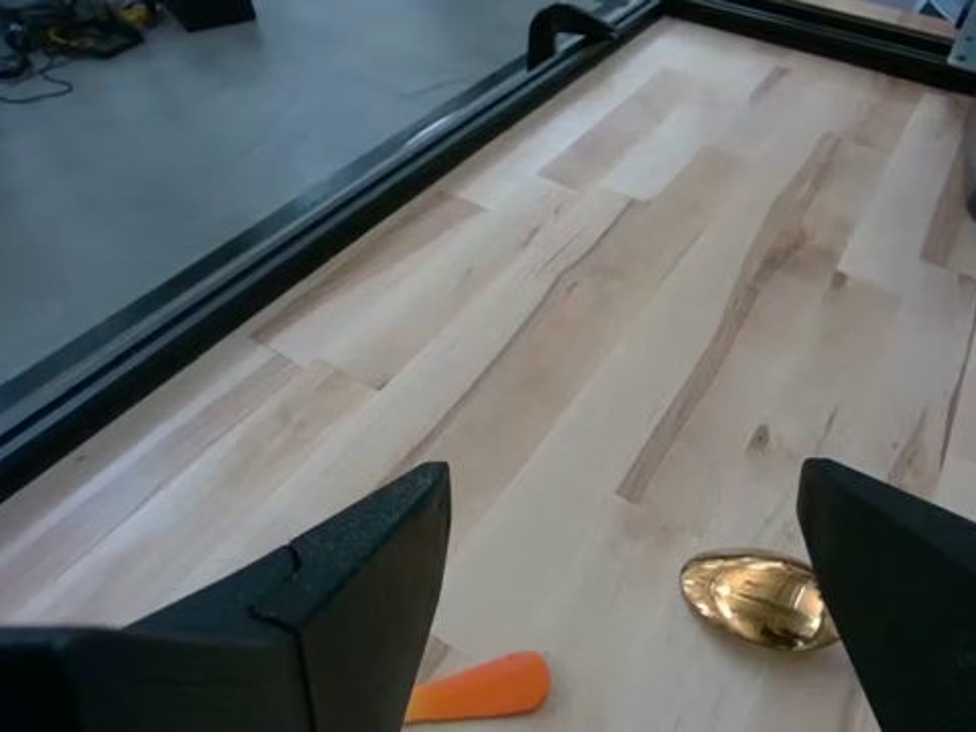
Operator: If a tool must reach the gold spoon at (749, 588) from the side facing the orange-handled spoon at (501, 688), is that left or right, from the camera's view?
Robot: Left
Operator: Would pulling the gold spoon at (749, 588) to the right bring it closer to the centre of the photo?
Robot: No
